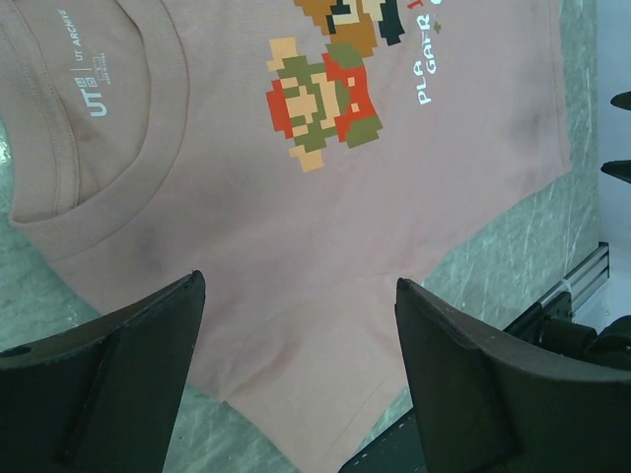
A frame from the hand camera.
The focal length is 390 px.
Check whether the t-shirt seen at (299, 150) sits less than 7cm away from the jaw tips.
no
